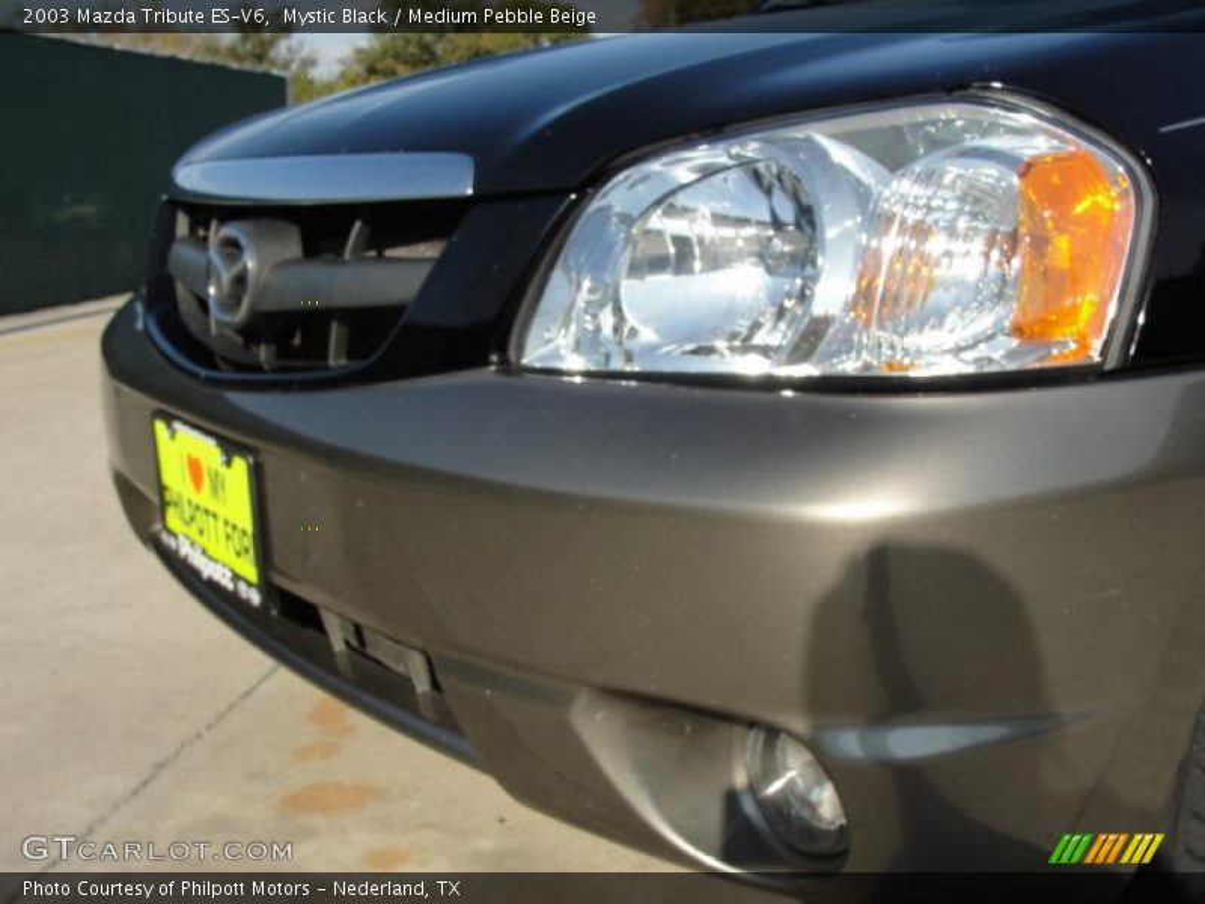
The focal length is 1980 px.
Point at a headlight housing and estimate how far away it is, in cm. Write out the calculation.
Position in the image: (850, 250)
Endpoints: (543, 287), (1148, 214)
Size in the image = √((1148 - 543)² + (287 - 214)²) = 609 px
Real size ≈ 47.2 cm
Distance = focal length · real size / size in the image = 1980 · 47.2 / 609 = 153.5 cm
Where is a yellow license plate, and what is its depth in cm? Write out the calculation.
Position in the image: (208, 506)
Endpoints: (175, 421), (253, 604)
Size in the image = √((253 - 175)² + (604 - 421)²) = 199 px
Real size ≈ 19.2 cm
Distance = focal length · real size / size in the image = 1980 · 19.2 / 199 = 191.0 cm
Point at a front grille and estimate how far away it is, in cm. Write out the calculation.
Position in the image: (292, 280)
Endpoints: (148, 305), (440, 253)
Size in the image = √((440 - 148)² + (305 - 253)²) = 297 px
Real size ≈ 28.0 cm
Distance = focal length · real size / size in the image = 1980 · 28.0 / 297 = 186.7 cm
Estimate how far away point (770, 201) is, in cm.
158.0
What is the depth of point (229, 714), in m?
2.314
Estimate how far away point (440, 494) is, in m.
1.582
